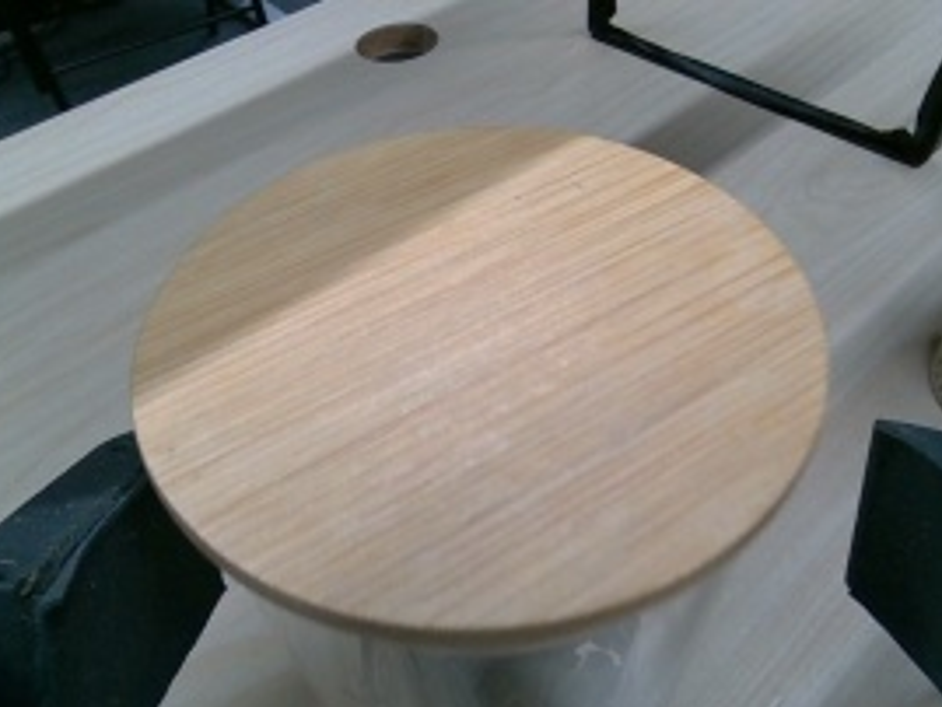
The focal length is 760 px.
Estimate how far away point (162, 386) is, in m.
0.071
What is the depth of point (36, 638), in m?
0.061
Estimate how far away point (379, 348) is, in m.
0.073
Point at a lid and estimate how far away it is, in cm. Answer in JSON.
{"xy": [481, 355], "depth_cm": 7.1}
